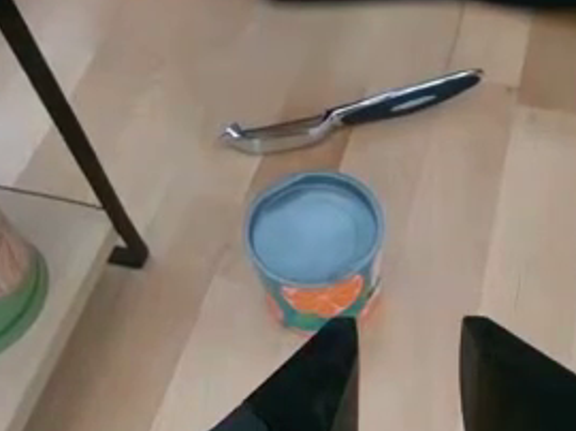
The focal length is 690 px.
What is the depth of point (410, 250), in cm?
37.4
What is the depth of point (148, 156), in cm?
41.9
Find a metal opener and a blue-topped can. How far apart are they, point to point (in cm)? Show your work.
Metal opener: at (357, 109), depth ≈ 41.3 cm
Blue-topped can: at (316, 250), depth ≈ 31.9 cm
Offset in the image plane ≈ 8.3 cm
Depth offset = 41.3 - 31.9 = 9.4 cm
Distance = √(offset in the image plane² + depth offset²) = √(8.3² + 9.4²) = 12.5 cm
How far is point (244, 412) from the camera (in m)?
0.07
